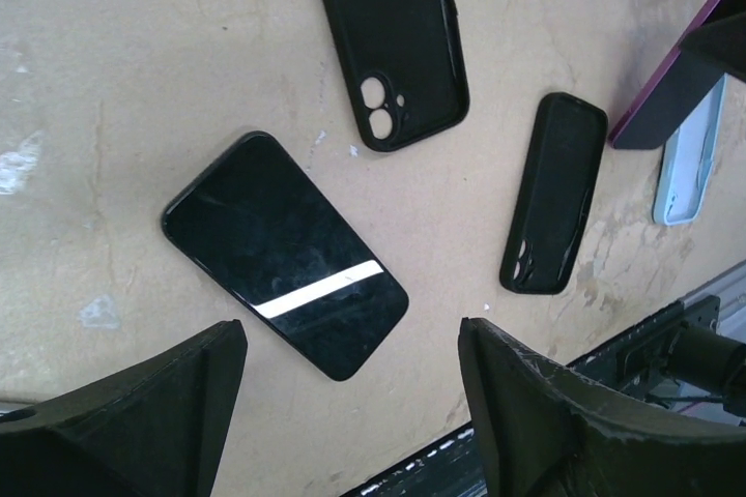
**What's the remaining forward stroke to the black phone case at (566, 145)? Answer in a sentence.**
To be level with the black phone case at (566, 145), the gripper must still advance 208 millimeters.

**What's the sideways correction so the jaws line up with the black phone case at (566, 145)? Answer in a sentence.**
The lateral shift required before the jaws line up with the black phone case at (566, 145) is 153 millimeters to the right.

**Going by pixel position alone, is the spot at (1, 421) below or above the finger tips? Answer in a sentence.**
In the photo, the spot at (1, 421) is below the finger tips.

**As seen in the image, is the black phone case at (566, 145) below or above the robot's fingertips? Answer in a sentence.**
In the image, the black phone case at (566, 145) is above the robot's fingertips.

